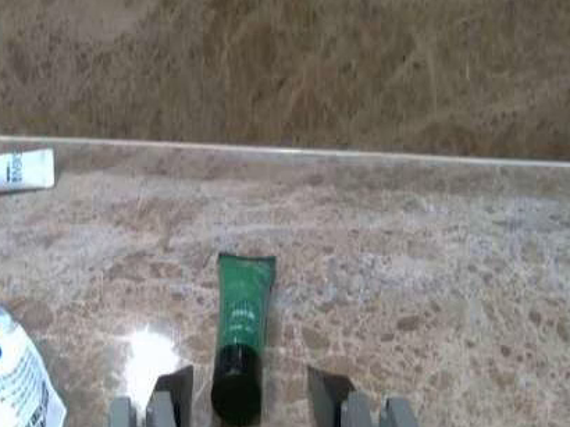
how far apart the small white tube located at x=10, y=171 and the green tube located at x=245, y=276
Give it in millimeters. 221 mm
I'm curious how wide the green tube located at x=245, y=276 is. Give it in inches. 0.9 in
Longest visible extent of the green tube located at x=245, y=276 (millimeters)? 88 mm
